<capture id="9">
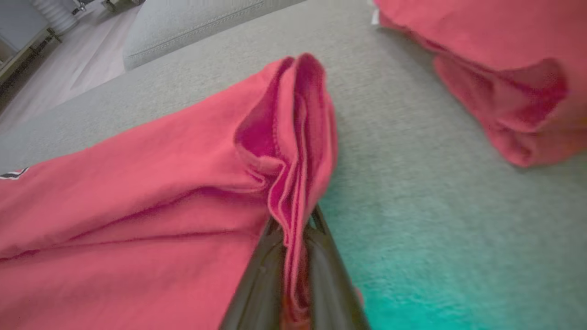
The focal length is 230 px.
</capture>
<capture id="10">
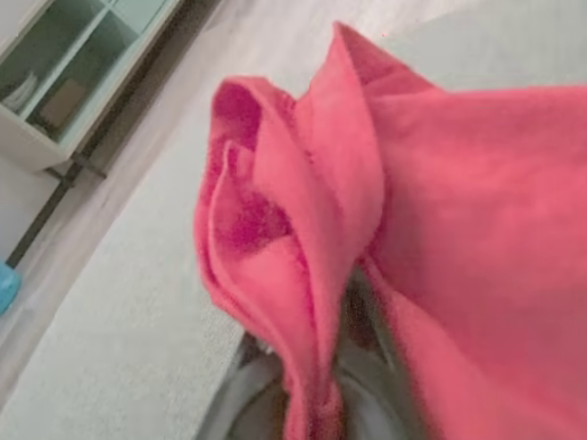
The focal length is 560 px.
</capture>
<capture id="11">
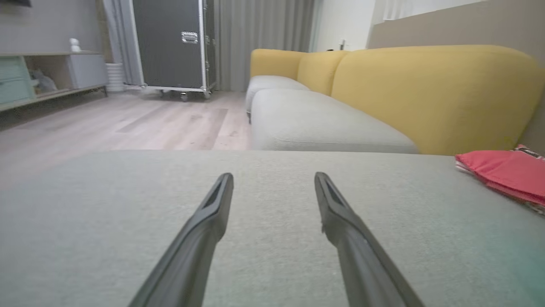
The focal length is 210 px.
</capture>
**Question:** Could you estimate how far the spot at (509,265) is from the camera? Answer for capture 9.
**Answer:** It's 3.1 inches away.

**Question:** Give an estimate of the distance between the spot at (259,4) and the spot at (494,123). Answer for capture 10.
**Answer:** They're about 77.0 inches apart.

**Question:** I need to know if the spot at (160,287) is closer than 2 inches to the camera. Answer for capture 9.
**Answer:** No

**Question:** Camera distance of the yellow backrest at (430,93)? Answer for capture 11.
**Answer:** I'd estimate 28.7 inches.

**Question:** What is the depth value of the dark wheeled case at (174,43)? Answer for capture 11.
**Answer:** It's about 85.0 inches away.

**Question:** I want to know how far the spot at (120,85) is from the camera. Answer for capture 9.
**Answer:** About 9.1 inches from the camera.

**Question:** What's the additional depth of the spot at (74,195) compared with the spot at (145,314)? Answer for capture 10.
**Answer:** My estimate is 68.0 inches.

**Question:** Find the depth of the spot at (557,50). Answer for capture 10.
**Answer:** 9.8 inches.

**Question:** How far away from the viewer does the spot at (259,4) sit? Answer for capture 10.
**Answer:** Close to 76.8 inches.

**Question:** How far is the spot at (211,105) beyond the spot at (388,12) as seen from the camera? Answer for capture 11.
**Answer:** By about 32.9 inches.

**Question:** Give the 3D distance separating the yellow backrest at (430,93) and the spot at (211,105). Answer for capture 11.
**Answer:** Somewhere around 83.5 inches.

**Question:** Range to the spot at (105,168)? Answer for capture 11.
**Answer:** Maybe 13.5 inches.

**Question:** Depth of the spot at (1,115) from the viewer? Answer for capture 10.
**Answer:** Looks like 70.2 inches.

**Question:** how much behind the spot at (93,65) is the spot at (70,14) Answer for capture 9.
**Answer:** The spot at (70,14) is 28.4 inches farther back.

